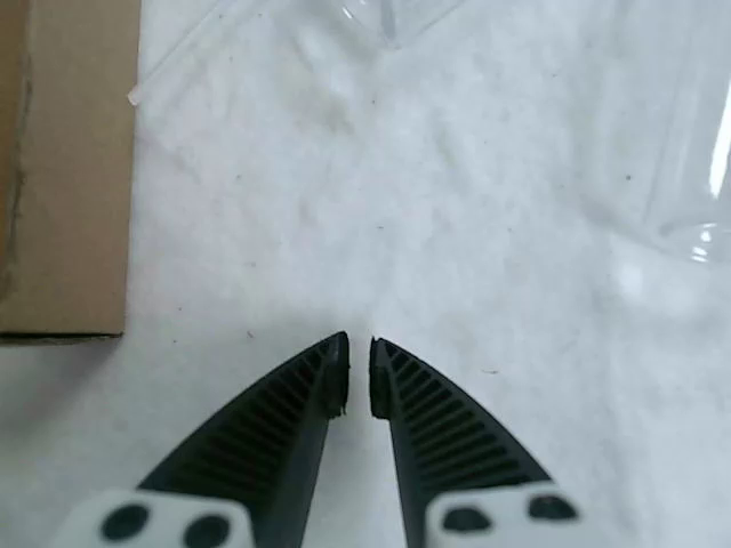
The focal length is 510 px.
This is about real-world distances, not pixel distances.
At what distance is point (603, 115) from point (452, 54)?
4.8cm

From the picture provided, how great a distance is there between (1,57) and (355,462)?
0.121 m

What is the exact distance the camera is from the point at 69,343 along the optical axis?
128 mm

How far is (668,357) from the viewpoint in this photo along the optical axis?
0.474ft

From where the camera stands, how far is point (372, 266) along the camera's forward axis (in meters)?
0.145

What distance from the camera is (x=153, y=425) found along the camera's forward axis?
0.139 m

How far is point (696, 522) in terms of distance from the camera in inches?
5.50

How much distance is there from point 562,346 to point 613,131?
6.4 cm

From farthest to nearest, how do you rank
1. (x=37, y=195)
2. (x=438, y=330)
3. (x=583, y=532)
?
(x=438, y=330)
(x=37, y=195)
(x=583, y=532)

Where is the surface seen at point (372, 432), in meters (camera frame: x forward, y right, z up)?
(0.142, -0.001, -0.043)

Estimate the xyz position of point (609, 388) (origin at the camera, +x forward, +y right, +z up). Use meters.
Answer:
(0.143, 0.065, -0.032)

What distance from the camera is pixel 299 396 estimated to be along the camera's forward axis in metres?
0.110

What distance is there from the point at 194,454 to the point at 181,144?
92 millimetres

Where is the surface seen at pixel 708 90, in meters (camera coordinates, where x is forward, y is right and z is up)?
(0.152, 0.098, 0.054)

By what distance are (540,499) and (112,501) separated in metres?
0.063

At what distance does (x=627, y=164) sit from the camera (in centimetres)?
14.9

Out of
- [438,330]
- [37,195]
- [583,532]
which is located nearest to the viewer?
[583,532]

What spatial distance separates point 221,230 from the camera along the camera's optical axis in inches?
5.72

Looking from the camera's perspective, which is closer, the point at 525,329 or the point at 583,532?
the point at 583,532

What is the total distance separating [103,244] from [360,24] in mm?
95

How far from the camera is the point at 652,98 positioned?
151mm

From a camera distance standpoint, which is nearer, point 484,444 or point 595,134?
point 484,444
